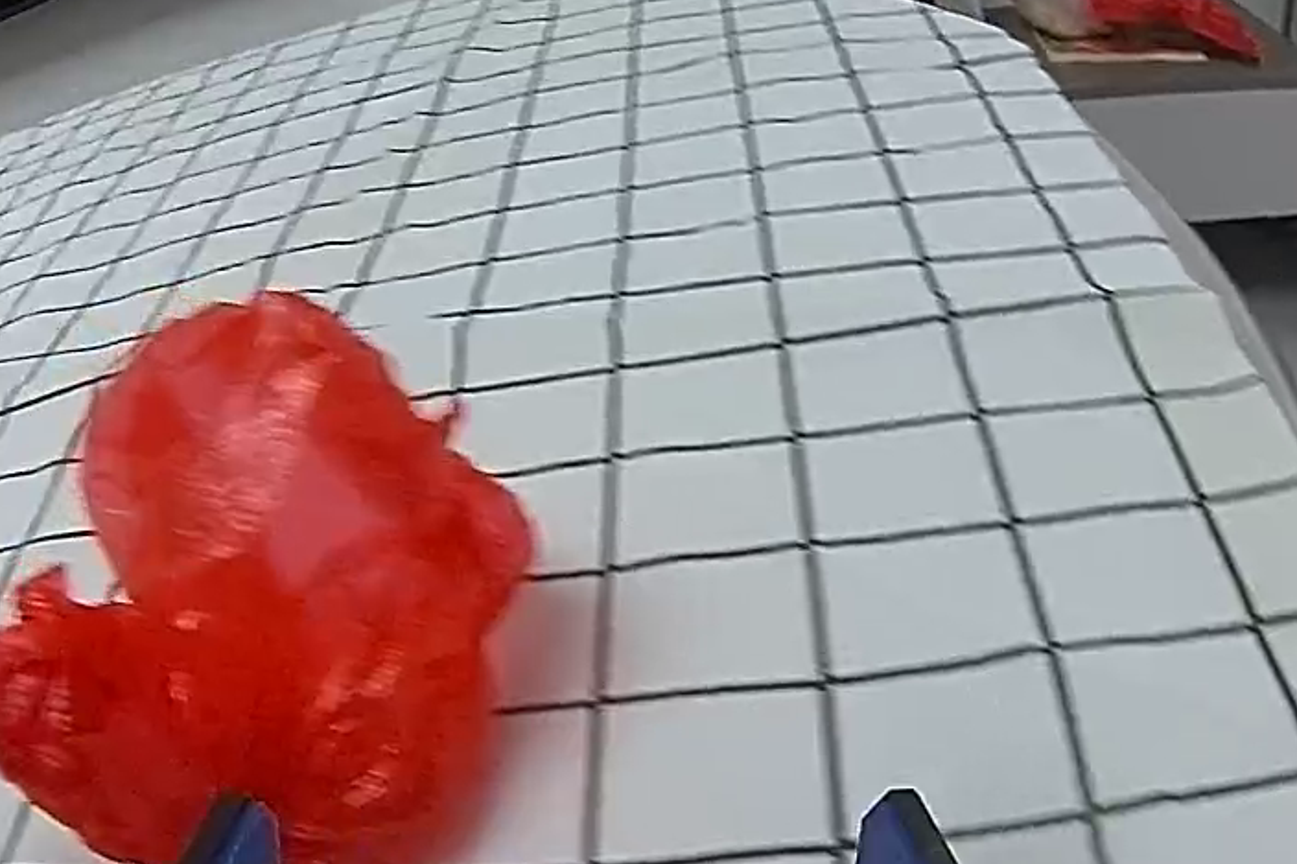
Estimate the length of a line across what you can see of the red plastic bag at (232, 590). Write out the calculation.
True size ≈ 8.4 cm
Opposite edges: (93, 522), (490, 716)
Size in pixels = √((490 - 93)² + (716 - 522)²) = 442 px
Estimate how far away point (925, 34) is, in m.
0.453
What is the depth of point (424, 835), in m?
0.207
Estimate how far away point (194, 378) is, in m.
0.180
